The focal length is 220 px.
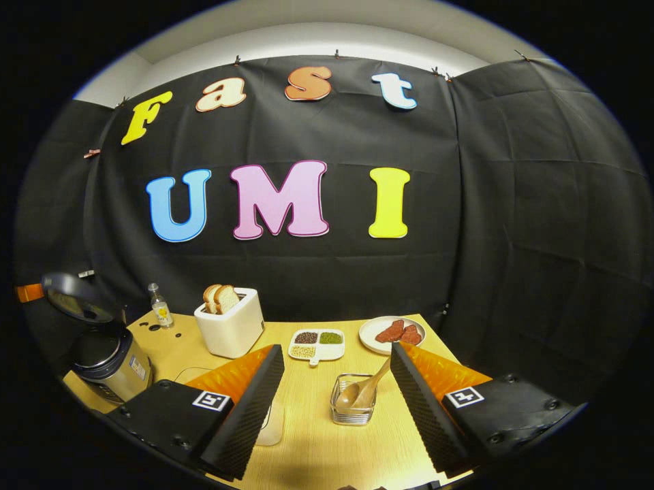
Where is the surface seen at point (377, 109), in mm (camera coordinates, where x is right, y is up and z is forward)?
(211, 676, 759)

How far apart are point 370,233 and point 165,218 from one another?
0.837m

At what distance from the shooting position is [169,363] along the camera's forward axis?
1.341 ft

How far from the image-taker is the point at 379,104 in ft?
2.483

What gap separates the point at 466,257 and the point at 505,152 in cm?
57.5

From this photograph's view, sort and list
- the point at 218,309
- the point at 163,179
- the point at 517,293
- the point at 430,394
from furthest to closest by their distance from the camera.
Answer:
the point at 163,179 > the point at 517,293 > the point at 218,309 > the point at 430,394

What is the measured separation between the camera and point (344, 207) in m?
0.801

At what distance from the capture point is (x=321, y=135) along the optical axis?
2.462 feet

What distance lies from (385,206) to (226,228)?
2.027 feet

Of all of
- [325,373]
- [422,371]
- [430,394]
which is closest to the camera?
[430,394]

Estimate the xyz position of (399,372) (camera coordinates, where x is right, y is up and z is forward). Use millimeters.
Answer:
(44, -90, 108)

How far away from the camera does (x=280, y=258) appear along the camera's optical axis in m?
0.797

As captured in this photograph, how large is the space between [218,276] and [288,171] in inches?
20.93

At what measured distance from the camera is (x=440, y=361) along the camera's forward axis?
9.6 centimetres

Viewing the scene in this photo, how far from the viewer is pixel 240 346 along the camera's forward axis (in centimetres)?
50.2

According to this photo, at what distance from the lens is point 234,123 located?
69.4cm

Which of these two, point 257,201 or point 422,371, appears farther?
point 257,201

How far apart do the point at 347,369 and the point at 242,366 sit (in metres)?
0.456

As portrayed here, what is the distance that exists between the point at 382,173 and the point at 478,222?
488mm

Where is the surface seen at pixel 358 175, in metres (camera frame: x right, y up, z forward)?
(0.119, 0.301, 0.791)

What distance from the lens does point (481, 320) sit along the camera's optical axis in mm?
715

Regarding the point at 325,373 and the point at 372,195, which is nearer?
the point at 325,373

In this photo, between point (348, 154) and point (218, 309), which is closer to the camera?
point (218, 309)
